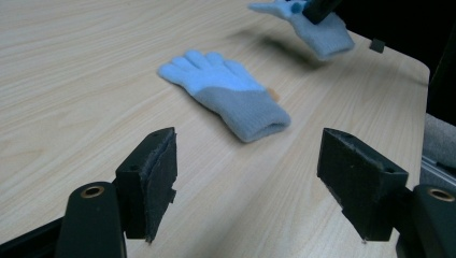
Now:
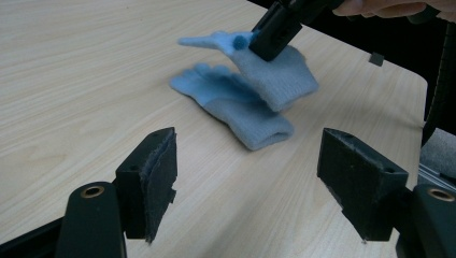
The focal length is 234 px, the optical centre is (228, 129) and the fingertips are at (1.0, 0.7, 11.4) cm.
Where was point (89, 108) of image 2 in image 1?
[70, 98]
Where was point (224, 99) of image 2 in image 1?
[216, 88]
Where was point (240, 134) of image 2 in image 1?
[233, 126]
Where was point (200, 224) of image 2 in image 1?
[189, 223]
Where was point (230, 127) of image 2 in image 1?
[222, 118]
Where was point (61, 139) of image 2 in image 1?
[38, 132]
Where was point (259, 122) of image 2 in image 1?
[253, 112]
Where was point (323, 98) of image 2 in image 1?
[322, 86]
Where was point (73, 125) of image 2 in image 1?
[51, 117]
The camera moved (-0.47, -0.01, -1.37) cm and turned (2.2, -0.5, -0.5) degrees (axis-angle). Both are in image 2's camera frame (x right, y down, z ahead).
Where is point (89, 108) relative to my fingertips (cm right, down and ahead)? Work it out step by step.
In image 1: (70, 98)
Lens distortion: small
With the camera's turn undone = (70, 98) rotated by (-2.2, 0.5, 0.5) degrees = (74, 106)
Parallax in x = 74 − 89 = -15 px
Pixels from centre = 74 − 228 = -154 px
Depth = (focal length × move right − pixels from centre × move ahead) ÷ parallax = (234 × (-0.47) − (-154) × (-1.37)) ÷ (-15) = (-109.98 − 210.98) ÷ (-15) = -320.96 ÷ (-15) = 21.4 cm
Right of the camera = (x − centre x) × depth ÷ focal length = (89 − 228) × 21.4 ÷ 234 = -12.7 cm
Down from the camera = (y − centre y) × depth ÷ focal length = (108 − 129) × 21.4 ÷ 234 = -1.9 cm
From the fingertips = (right, down, depth) − fingertips = (-12.7, -1.9, 21.4) − (1.0, 0.7, 11.4) = (-13.7, -2.6, 10.0) cm
Would the fingertips close on that exact spot? no
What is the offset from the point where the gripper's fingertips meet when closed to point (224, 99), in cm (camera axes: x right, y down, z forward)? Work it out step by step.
In image 1: (216, 88)
Lens distortion: small
With the camera's turn undone = (216, 88) rotated by (-2.2, 0.5, 0.5) degrees = (218, 97)
Parallax in x = 218 − 224 = -6 px, too small to triangulate
Depth by eye ≈ 22.5 cm
Right of the camera = (x − centre x) × depth ÷ focal length = (224 − 228) × 22.5 ÷ 234 = -0.4 cm
Down from the camera = (y − centre y) × depth ÷ focal length = (99 − 129) × 22.5 ÷ 234 = -2.9 cm
From the fingertips = (right, down, depth) − fingertips = (-0.4, -2.9, 22.5) − (1.0, 0.7, 11.4) = (-1.4, -3.6, 11.1) cm
Would the fingertips close on that exact spot? no
